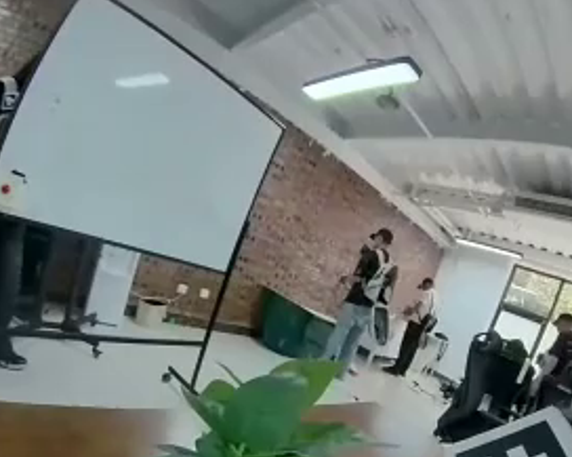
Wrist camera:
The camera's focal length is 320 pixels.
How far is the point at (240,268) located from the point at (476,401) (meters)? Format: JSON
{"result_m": 2.761}

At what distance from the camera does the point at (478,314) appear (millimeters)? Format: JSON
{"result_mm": 4136}

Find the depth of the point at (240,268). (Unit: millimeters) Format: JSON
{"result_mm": 3640}

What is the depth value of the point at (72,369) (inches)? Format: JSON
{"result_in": 66.6}

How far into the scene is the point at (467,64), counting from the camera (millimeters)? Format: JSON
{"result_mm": 2319}

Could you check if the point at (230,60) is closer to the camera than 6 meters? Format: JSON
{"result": true}

